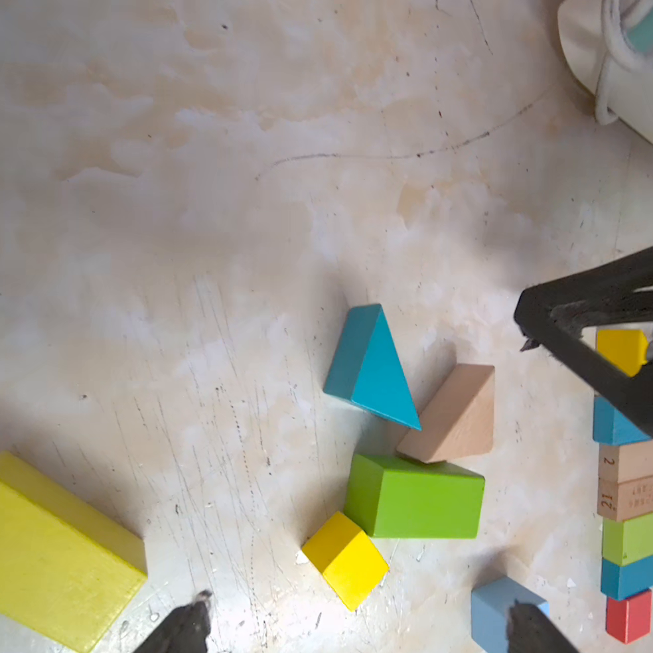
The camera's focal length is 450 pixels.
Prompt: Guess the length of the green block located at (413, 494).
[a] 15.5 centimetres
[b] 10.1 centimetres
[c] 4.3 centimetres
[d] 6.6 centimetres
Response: d

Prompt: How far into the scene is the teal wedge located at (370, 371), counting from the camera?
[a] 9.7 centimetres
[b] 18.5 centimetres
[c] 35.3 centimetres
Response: b

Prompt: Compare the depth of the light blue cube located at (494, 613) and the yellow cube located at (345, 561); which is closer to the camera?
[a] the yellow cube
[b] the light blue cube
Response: a

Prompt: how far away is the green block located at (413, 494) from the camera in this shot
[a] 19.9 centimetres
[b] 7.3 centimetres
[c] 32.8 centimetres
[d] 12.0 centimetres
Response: a

